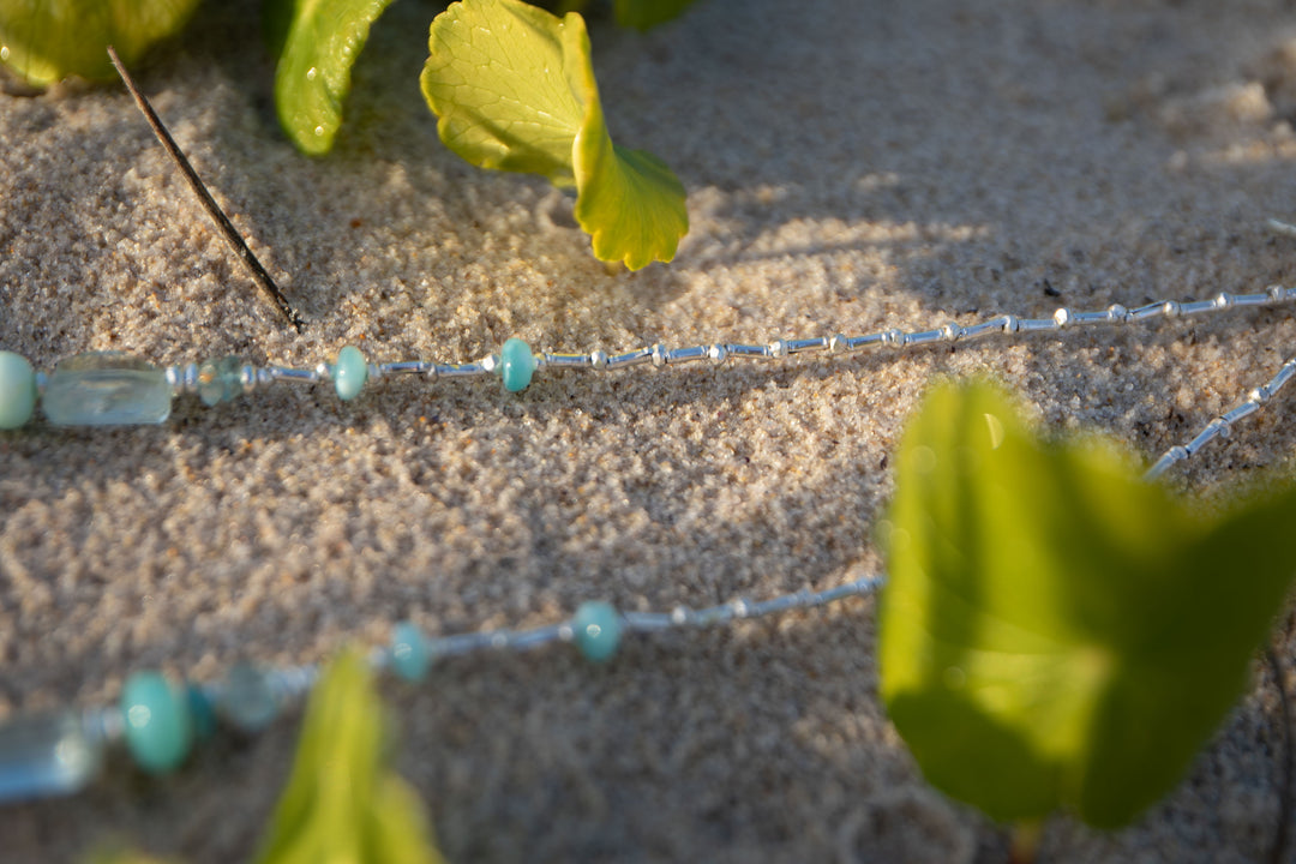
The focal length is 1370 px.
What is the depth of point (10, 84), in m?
0.16
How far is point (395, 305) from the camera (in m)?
0.15
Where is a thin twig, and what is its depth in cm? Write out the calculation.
Pixel: (209, 201)
Opposite edges: (108, 48), (300, 330)
Apparent span = √((300 - 108)² + (330 - 48)²) = 341 px
Real span ≈ 3.6 cm
Depth = focal length × real span / apparent span = 1370 × 3.6 / 341 = 14.5 cm
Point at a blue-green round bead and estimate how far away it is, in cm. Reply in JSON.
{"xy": [156, 721], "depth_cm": 10.9}
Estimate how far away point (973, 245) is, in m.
0.17
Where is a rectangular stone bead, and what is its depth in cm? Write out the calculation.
Pixel: (107, 391)
Opposite edges: (45, 393), (171, 391)
Apparent span = √((171 - 45)² + (393 - 391)²) = 126 px
Real span ≈ 1.2 cm
Depth = focal length × real span / apparent span = 1370 × 1.2 / 126 = 13.0 cm
